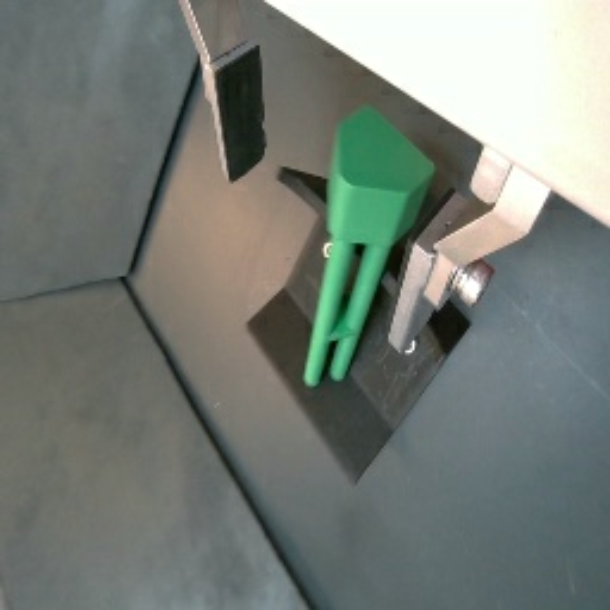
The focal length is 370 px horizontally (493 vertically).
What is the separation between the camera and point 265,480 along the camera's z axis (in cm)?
34.4

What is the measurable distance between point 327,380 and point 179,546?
0.614ft

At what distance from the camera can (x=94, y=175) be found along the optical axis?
0.37m

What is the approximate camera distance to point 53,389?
15.34 inches

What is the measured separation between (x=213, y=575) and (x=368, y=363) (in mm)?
202

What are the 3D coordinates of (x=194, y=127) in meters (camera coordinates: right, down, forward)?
(-0.099, -0.128, 0.355)

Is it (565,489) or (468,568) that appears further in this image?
(468,568)

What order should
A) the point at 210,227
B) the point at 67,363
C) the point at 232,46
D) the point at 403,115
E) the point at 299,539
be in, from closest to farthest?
1. the point at 232,46
2. the point at 403,115
3. the point at 299,539
4. the point at 210,227
5. the point at 67,363

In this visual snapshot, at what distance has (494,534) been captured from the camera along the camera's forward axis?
9.40 inches

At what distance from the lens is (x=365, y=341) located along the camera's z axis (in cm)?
26.9

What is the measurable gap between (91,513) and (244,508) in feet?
0.47

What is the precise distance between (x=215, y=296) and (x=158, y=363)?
0.315 feet

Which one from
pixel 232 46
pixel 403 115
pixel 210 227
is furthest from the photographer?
pixel 210 227

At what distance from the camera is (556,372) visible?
21.3 centimetres

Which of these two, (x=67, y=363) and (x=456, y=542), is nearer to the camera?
(x=456, y=542)

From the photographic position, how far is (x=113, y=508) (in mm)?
347

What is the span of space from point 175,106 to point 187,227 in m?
0.09

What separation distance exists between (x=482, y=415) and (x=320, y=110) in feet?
0.65

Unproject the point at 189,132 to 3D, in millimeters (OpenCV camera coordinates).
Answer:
(-105, -126, 359)

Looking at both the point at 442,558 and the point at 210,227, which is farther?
the point at 210,227

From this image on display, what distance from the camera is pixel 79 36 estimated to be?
1.061 feet

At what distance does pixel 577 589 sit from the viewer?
0.22 metres

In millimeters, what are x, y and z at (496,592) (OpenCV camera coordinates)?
(130, 141, 241)
